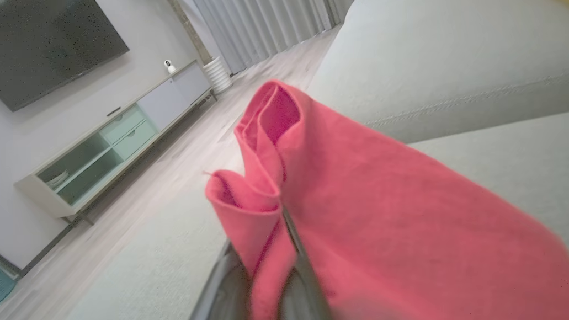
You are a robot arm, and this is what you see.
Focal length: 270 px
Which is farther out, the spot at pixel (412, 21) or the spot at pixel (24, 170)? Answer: spot at pixel (24, 170)
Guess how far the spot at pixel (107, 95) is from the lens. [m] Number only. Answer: 2.39
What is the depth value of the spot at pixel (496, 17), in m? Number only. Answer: 0.56
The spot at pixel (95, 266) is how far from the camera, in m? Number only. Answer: 1.27
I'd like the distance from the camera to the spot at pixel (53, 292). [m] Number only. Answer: 1.27
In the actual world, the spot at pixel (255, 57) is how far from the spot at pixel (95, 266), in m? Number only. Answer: 3.36
